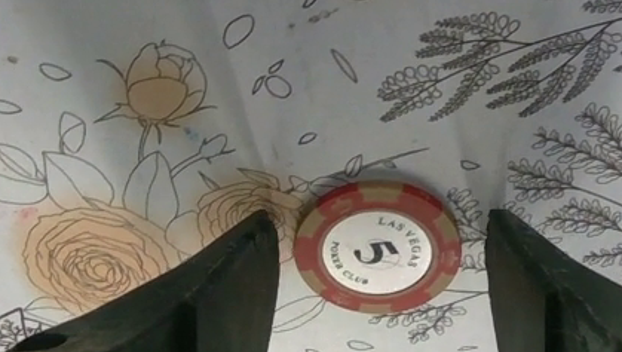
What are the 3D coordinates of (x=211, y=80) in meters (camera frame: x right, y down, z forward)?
(-0.020, -0.020, 0.134)

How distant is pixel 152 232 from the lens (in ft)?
0.52

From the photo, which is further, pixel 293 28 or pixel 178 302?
pixel 293 28

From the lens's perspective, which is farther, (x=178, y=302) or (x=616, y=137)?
(x=616, y=137)

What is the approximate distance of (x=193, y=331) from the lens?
3.49 inches

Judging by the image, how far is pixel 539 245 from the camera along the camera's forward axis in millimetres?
114

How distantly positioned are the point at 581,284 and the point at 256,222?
6.9cm

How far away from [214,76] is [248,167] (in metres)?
0.02

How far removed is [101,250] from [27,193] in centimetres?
2.2

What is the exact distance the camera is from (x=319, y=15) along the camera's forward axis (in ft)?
0.41

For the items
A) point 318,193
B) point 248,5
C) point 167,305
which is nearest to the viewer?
point 167,305

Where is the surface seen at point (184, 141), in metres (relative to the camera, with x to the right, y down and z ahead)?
(-0.027, -0.008, 0.143)

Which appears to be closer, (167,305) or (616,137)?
(167,305)

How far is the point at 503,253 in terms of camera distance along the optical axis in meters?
0.12

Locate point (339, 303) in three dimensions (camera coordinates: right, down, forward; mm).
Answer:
(7, 32, 162)

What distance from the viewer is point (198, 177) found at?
0.15 meters

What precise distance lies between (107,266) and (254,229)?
0.172ft

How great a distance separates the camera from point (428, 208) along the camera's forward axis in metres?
0.14

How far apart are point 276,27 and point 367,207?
0.149 ft

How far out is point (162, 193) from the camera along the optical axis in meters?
0.15

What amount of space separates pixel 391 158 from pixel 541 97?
3.5cm

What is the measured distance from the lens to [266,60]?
0.13 meters

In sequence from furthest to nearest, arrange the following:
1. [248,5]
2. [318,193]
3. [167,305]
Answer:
[318,193], [248,5], [167,305]
